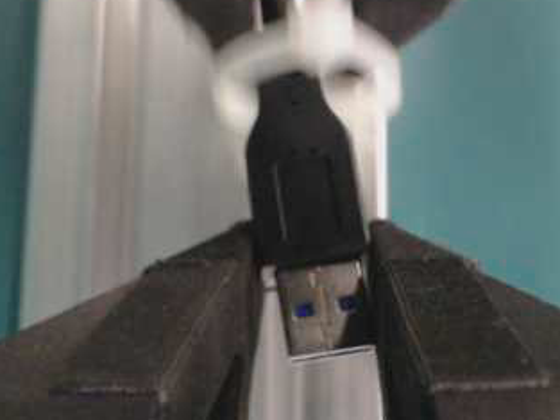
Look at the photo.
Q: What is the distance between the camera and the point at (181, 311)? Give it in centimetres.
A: Depth: 10.8 centimetres.
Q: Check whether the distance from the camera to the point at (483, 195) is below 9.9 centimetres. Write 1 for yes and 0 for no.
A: 0
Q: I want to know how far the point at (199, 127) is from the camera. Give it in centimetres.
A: Estimated at 19.4 centimetres.
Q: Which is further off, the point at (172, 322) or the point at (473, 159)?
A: The point at (473, 159), I'd say.
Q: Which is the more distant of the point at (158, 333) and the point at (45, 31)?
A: The point at (45, 31), I'd say.
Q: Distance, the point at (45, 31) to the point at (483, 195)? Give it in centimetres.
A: 8.4 centimetres or so.
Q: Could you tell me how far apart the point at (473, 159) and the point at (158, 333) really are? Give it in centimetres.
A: Roughly 12.0 centimetres in a straight line.
